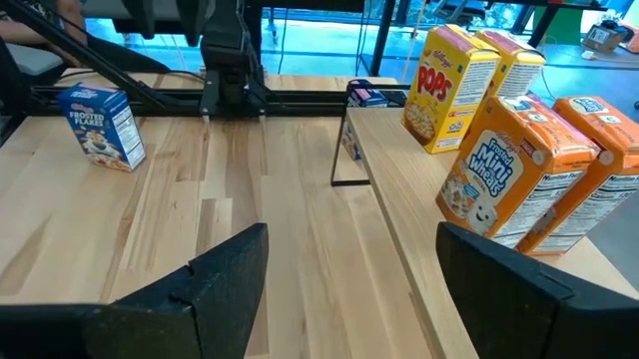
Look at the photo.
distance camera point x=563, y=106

about 0.253 meters

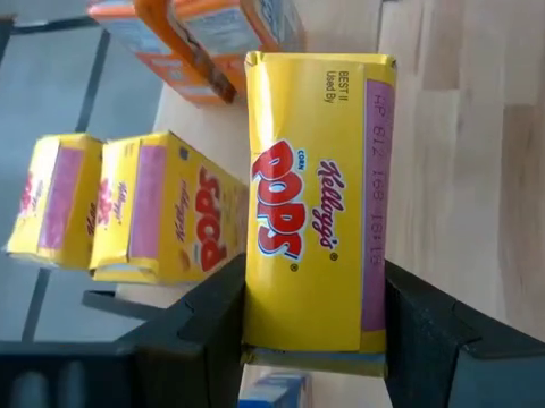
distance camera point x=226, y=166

about 0.307 meters

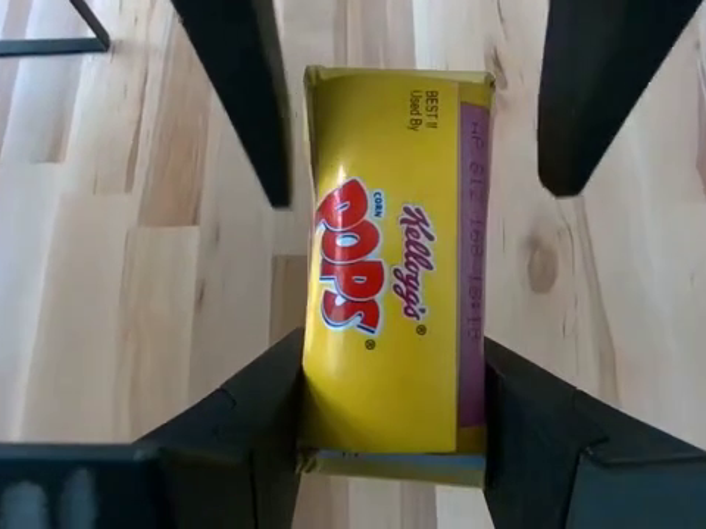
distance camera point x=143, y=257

about 0.279 meters

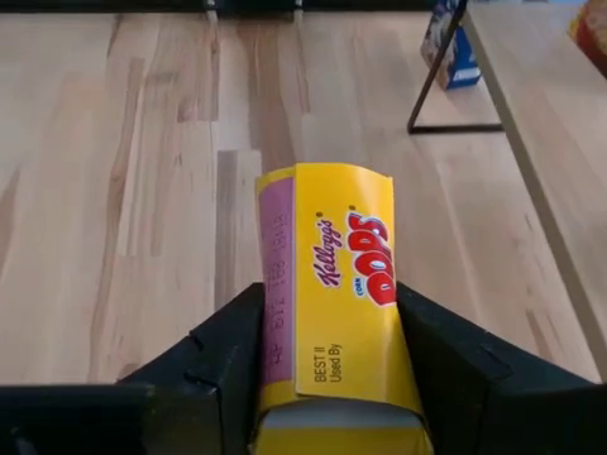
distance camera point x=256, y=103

about 0.452 meters

